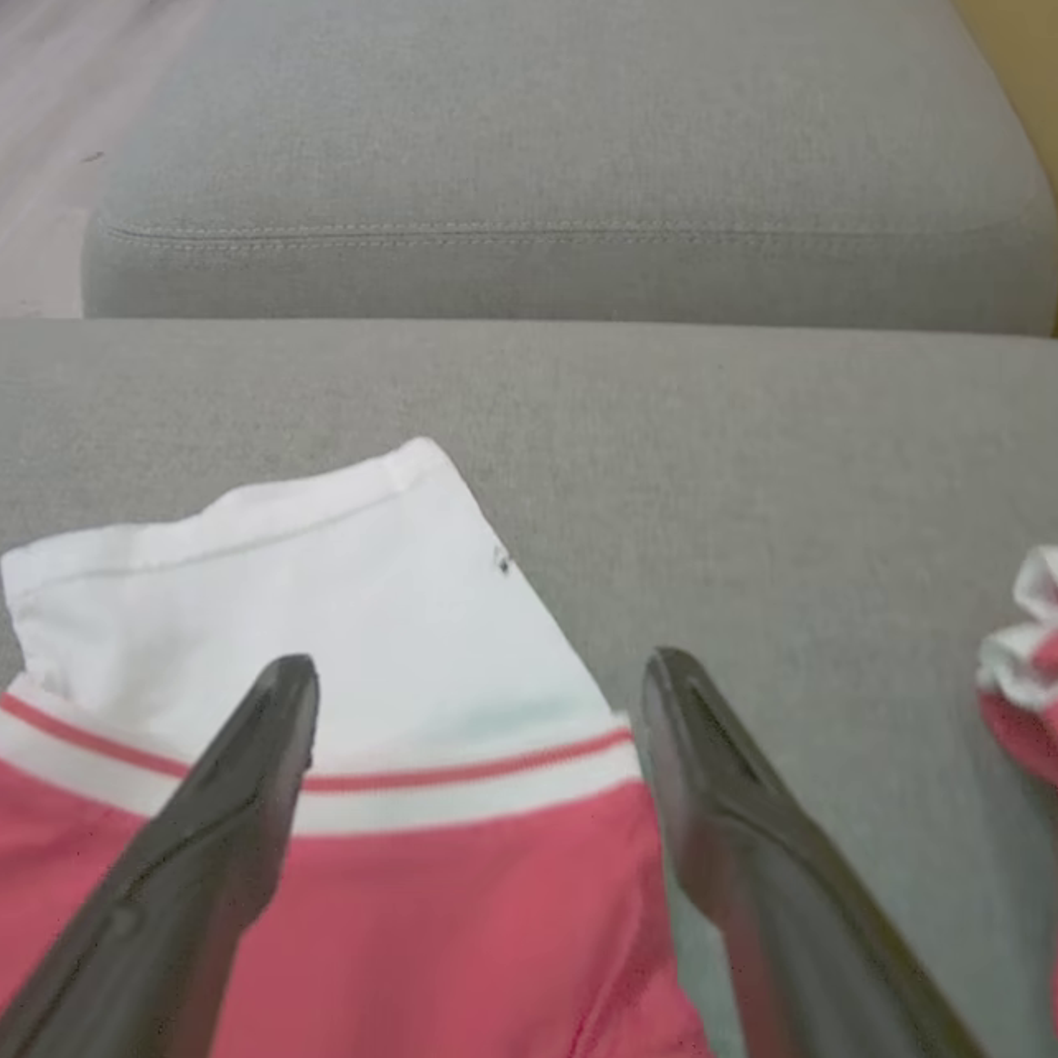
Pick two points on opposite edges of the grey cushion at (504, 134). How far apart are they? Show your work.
True size: about 50.2 cm
Edge pixels: (136, 128), (1027, 144)
Size in the image = sqrt((1027 - 136)^2 + (144 - 128)^2) = 891 px
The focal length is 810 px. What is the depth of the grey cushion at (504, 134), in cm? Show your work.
Distance from the camera = focal length * true size / size in the image = 810 * 50.2 / 891 = 45.6 cm
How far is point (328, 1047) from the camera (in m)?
0.154
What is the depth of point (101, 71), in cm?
138.6
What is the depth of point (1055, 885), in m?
0.172
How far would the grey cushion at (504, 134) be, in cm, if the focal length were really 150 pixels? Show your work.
Distance from the camera = focal length * true size / size in the image = 150 * 50.2 / 891 = 8.5 cm
